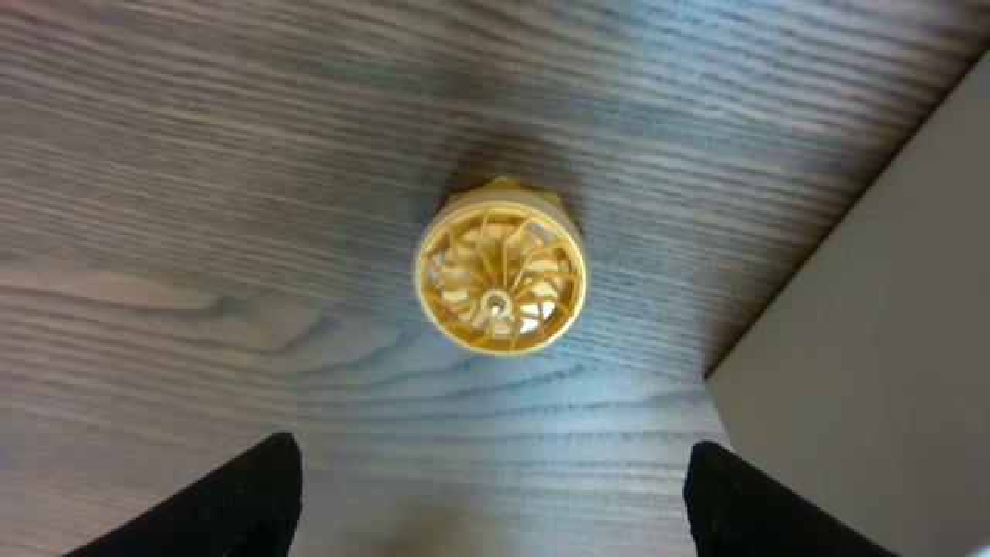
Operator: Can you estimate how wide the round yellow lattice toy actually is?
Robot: Around 50 mm
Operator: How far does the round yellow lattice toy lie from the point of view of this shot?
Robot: Around 142 mm
